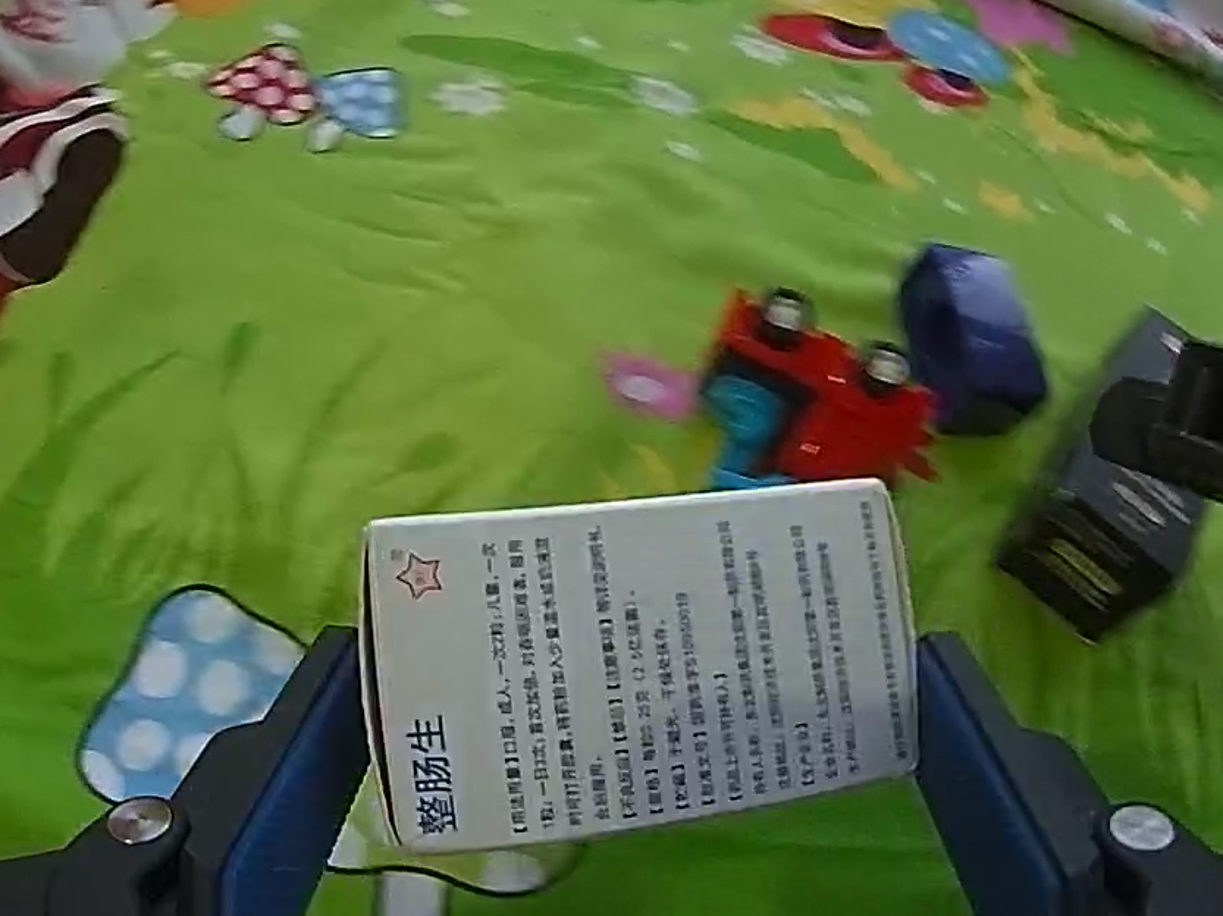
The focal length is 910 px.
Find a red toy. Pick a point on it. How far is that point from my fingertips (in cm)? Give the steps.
Where the fingertips would meet: at (634, 639), depth ≈ 13.1 cm
Red toy: at (802, 402), depth ≈ 19.9 cm
Forward = object depth - fingertip depth = 19.9 - 13.1 = 6.8 cm
Right of the fingertips ≈ 3.7 cm
Down from the fingertips ≈ -3.5 cm
Total distance = √(forward² + right² + down²) = √(6.8² + 3.7² + (-3.5)²) = 8.5 cm
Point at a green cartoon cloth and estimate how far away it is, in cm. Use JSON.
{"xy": [329, 85], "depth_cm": 25.5}
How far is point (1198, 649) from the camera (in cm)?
21.8
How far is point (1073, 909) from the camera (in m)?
0.066
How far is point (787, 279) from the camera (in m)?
0.251
